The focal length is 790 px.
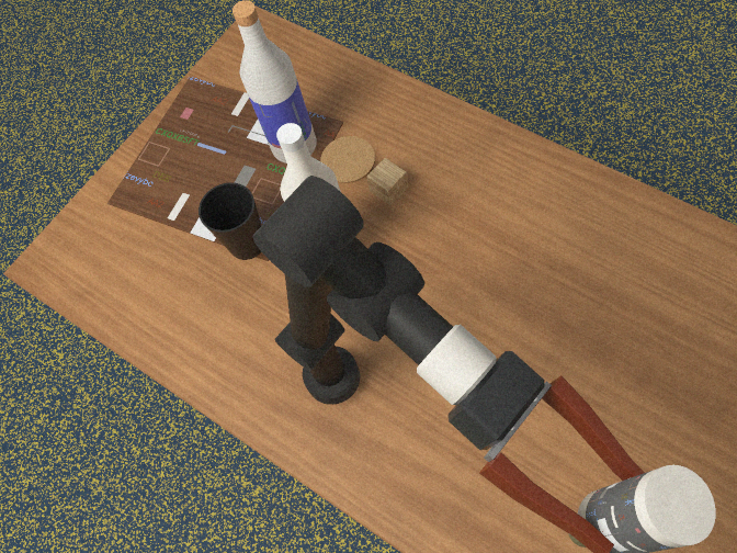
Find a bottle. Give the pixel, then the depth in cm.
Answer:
(652, 510), 56.7 cm

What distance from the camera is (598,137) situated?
2.171 metres

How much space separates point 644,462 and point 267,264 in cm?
60.7

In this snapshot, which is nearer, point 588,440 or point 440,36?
point 588,440

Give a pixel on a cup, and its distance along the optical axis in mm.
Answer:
(229, 214), 1202 mm

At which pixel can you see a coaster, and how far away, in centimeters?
(349, 158), 126.9 centimeters

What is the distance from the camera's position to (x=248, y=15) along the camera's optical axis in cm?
102.7

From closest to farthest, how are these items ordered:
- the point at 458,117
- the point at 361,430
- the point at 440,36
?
the point at 361,430 → the point at 458,117 → the point at 440,36

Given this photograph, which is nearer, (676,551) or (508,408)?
(508,408)

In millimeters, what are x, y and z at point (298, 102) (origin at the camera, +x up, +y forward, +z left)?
(260, 1183, 104)

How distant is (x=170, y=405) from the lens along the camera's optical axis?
199.4 cm

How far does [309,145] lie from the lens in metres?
1.270

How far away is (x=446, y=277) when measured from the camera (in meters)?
1.162

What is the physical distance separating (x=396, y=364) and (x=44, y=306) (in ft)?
4.605

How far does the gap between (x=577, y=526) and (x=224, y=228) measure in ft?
2.464

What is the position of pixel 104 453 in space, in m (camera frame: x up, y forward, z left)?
(-0.437, 1.961, 0.650)

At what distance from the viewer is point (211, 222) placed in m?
1.167

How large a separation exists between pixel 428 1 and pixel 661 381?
1.753 m

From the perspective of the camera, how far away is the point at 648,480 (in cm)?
57.6

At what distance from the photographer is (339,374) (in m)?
1.058
